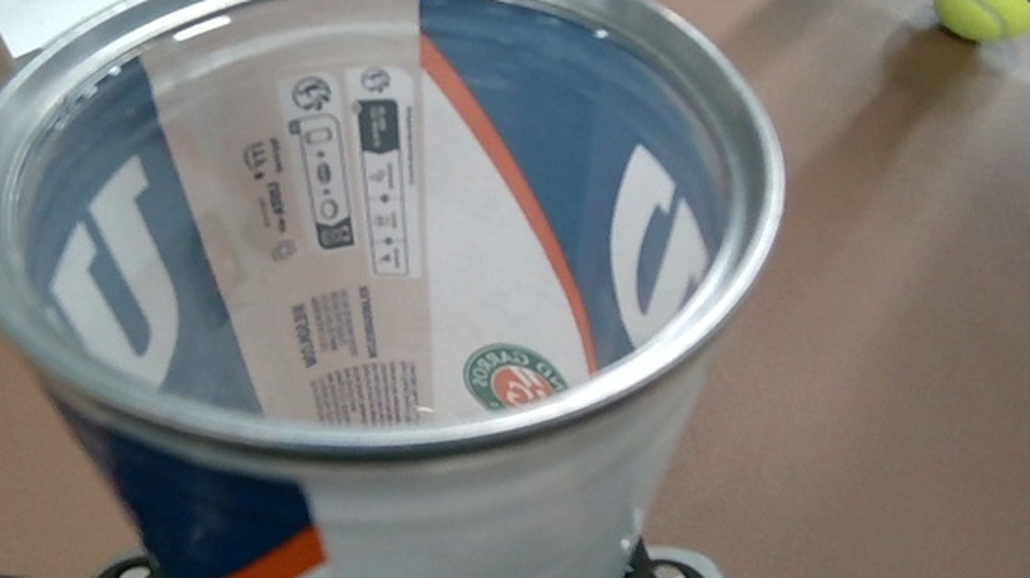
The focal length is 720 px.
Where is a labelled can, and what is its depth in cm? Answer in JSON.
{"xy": [365, 246], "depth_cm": 15.5}
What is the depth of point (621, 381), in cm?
7.2
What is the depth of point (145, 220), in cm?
12.6
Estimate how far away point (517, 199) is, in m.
0.145
